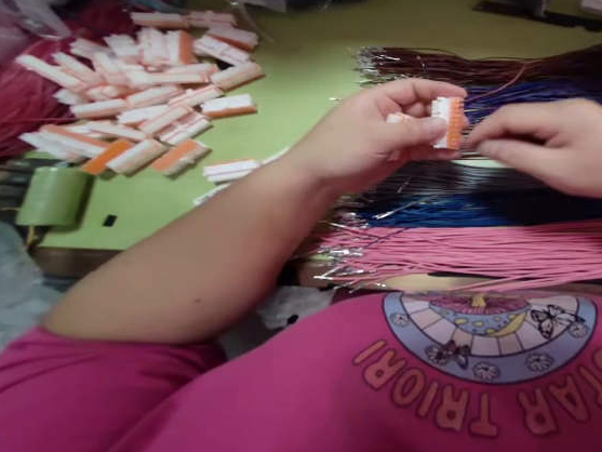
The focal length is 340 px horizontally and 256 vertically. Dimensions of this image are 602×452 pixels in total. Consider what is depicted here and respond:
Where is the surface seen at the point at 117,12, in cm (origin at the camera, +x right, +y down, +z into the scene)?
(-17.6, -28.5, 40.4)

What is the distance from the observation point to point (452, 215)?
0.930ft

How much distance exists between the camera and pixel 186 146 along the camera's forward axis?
36.7 cm

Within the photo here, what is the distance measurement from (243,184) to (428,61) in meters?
0.230

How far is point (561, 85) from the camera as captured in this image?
24.3 cm

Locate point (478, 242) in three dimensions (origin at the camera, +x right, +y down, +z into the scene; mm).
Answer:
(142, 24, 268)

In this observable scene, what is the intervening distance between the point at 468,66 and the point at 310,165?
0.216m

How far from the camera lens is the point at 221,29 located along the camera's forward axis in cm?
36.9

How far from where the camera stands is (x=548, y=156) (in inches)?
5.96

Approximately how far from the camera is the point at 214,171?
0.357 m

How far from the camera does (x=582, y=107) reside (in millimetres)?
129

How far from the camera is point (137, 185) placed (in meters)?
0.403

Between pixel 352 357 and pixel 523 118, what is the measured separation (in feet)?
0.645

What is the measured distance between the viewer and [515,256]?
259 mm

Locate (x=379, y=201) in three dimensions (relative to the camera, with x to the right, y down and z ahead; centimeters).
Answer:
(6.4, -2.6, 30.5)
